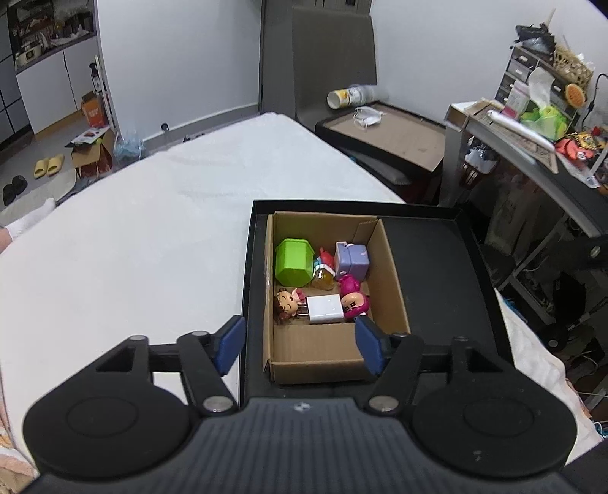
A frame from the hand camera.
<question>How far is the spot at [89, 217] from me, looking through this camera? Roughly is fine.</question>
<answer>about 487 millimetres</answer>
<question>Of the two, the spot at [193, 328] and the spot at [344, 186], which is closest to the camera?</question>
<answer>the spot at [193, 328]</answer>
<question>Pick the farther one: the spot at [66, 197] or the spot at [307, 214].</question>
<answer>the spot at [66, 197]</answer>
